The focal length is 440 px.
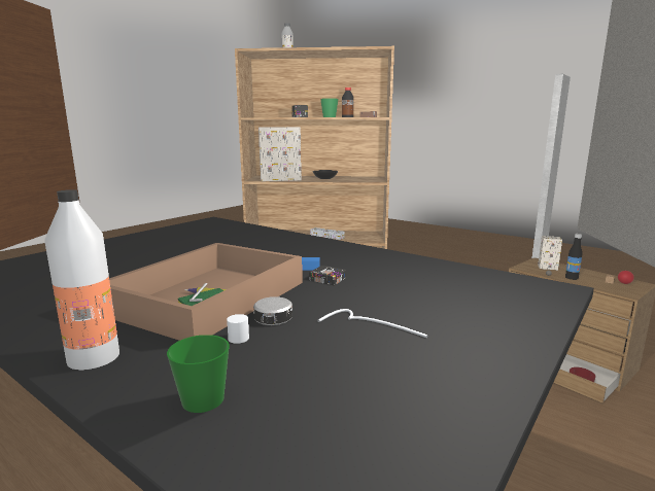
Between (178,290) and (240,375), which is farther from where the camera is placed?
(178,290)

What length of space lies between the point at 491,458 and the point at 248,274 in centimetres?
84.2

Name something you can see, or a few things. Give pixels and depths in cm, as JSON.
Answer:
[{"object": "cup", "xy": [200, 377], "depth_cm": 64.0}, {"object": "can", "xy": [273, 311], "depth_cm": 94.2}, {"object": "box", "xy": [328, 275], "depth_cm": 118.8}]

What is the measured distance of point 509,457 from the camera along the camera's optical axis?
0.576m

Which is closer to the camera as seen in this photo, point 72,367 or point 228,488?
point 228,488

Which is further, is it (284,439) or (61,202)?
(61,202)

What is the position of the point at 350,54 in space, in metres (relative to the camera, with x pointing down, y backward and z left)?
(-0.940, -2.171, -0.113)

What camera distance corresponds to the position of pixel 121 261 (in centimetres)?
139.1

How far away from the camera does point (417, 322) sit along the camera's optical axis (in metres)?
0.965

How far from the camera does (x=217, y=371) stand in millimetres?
654

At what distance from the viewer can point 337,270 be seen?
1230 mm

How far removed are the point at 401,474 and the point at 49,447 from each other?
176.4 centimetres

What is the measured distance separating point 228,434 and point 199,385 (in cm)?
8.2

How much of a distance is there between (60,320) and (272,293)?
45.7 cm

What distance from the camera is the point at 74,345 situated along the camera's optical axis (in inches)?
30.30

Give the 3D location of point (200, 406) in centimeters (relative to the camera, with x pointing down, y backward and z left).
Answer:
(24.0, -66.1, 19.0)

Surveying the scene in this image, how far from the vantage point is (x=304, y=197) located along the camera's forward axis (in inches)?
98.93

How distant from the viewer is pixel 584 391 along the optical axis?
2049 millimetres
